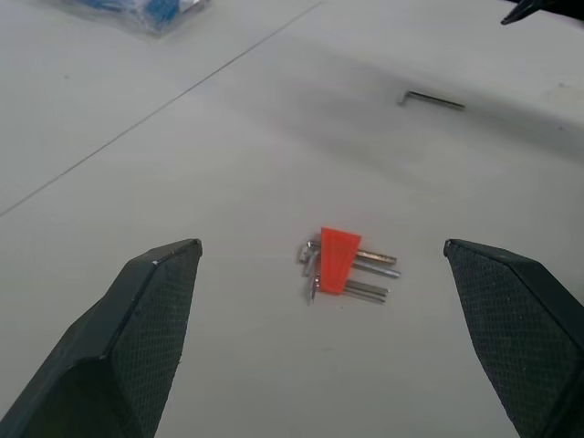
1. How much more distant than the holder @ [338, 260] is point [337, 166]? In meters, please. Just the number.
0.063
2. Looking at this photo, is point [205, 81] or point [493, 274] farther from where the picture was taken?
point [205, 81]
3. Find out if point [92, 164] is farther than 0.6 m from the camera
no
